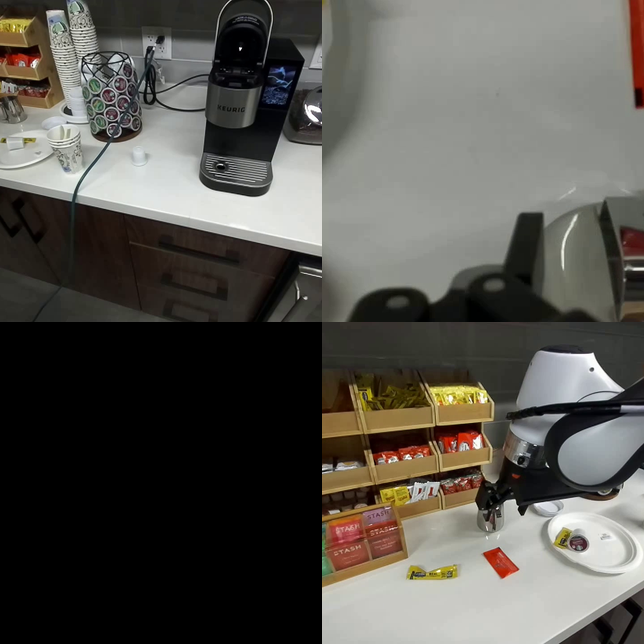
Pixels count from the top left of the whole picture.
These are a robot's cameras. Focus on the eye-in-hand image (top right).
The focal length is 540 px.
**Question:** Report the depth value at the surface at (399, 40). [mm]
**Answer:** That's 240 mm.

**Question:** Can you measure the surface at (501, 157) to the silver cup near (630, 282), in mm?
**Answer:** approx 87 mm

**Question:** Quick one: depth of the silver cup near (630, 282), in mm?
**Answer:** Depth: 222 mm.

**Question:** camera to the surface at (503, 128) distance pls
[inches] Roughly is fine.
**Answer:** The surface at (503, 128) sits about 10 in away.

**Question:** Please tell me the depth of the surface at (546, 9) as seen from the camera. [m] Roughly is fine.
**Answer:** Estimated at 0.23 m.

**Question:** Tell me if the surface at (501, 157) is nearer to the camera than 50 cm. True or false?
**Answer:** True

